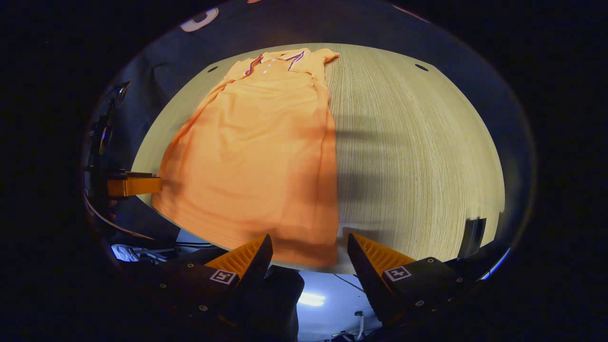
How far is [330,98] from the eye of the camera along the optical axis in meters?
0.22

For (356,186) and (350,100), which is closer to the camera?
(356,186)

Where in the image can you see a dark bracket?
(475, 233)

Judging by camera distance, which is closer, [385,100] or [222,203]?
[222,203]

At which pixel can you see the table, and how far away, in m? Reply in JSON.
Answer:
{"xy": [418, 152], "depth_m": 0.168}

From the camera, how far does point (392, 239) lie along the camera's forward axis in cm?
13.6

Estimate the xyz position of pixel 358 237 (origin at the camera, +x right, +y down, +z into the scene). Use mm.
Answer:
(51, 68, 129)

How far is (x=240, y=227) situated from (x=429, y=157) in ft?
0.90

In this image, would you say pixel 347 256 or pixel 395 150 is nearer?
pixel 347 256

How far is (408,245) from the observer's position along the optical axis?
0.13 meters

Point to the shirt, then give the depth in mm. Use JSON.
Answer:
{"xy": [257, 152], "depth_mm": 193}

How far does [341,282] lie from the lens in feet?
2.03

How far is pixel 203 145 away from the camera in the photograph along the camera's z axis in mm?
211

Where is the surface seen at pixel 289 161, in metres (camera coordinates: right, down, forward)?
(-0.018, -0.019, 0.183)

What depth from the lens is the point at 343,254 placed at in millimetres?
142

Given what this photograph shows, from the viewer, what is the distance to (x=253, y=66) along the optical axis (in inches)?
12.18

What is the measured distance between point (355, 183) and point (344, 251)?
0.291ft

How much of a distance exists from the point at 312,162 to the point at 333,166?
0.03 m

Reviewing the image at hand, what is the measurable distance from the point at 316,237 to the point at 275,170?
0.325 ft

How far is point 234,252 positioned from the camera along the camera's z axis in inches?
4.07
